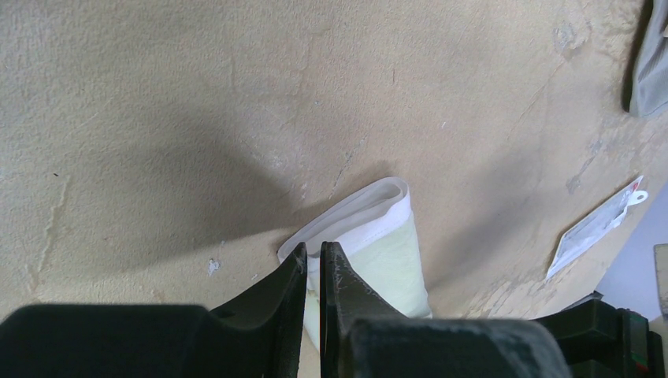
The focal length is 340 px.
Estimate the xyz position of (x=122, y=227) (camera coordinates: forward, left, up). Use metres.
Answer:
(0.120, 0.078, -0.013)

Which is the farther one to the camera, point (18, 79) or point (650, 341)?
point (650, 341)

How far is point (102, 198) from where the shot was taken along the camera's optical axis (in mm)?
112

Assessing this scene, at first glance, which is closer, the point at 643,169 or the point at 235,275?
the point at 235,275

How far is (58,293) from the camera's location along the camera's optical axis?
0.390 ft

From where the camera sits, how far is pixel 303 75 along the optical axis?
13.1 cm

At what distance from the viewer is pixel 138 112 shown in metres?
0.107

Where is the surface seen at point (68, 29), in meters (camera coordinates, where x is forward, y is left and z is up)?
(0.090, 0.072, 0.043)

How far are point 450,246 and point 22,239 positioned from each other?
0.783 feet

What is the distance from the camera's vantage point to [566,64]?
8.88 inches

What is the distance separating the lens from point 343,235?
0.527 feet

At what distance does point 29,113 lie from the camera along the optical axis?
93 mm

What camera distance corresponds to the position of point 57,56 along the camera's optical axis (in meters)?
0.091

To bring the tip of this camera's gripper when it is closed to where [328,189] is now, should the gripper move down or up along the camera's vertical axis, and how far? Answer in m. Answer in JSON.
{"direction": "up", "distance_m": 0.026}

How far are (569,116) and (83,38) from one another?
305 millimetres

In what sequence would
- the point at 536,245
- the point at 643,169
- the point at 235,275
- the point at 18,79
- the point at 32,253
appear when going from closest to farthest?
the point at 18,79
the point at 32,253
the point at 235,275
the point at 536,245
the point at 643,169

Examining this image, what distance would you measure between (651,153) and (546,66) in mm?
336

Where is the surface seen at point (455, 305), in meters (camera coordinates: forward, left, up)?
(0.311, -0.107, -0.104)

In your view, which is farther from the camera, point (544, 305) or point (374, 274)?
point (544, 305)

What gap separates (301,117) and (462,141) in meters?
0.110

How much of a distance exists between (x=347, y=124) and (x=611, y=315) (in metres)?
0.164

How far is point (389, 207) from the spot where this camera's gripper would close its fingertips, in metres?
0.040

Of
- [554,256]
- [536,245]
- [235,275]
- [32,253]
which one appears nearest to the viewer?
[32,253]

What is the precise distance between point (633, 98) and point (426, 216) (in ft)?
0.753

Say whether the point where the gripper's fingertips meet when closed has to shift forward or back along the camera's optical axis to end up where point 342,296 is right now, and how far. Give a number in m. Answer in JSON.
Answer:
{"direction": "back", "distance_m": 0.059}

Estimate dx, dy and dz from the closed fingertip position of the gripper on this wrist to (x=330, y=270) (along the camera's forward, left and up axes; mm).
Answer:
(-36, -5, -1)

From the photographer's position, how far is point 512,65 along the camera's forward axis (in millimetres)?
196
